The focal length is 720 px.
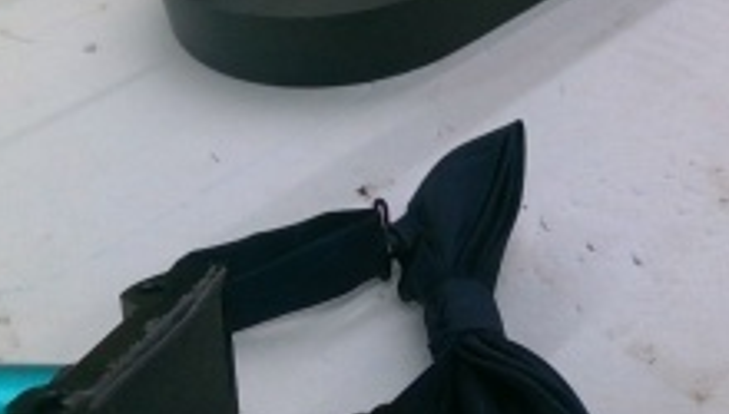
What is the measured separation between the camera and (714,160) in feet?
0.745

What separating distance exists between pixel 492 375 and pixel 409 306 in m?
0.054

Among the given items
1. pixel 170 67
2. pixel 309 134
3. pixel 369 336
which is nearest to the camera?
pixel 369 336

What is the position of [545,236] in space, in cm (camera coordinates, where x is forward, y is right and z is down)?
(21.4, 5.5, 0.9)

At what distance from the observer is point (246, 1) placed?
33.7cm

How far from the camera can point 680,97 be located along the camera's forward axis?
252 millimetres

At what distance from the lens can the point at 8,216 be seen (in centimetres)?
25.3

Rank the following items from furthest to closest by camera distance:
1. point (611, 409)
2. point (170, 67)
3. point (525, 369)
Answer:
1. point (170, 67)
2. point (611, 409)
3. point (525, 369)

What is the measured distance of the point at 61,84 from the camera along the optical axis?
306 mm

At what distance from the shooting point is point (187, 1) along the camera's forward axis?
0.278 m

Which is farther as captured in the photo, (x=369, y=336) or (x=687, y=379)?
(x=369, y=336)

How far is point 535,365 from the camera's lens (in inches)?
5.84

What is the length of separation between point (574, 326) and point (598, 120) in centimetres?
8.9

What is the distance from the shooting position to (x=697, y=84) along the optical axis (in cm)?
25.6

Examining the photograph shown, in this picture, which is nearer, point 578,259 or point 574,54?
point 578,259

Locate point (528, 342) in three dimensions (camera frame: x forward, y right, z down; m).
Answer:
(0.188, 0.044, 0.037)

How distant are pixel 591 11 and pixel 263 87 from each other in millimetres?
138

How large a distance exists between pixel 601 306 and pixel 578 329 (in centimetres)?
1.1

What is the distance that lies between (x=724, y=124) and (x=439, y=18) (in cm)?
10.9

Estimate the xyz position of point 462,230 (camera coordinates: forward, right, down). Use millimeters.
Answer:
(189, 26, 6)

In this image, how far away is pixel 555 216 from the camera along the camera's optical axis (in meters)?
0.219

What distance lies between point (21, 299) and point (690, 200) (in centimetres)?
20.7

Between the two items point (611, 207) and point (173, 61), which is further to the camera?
point (173, 61)
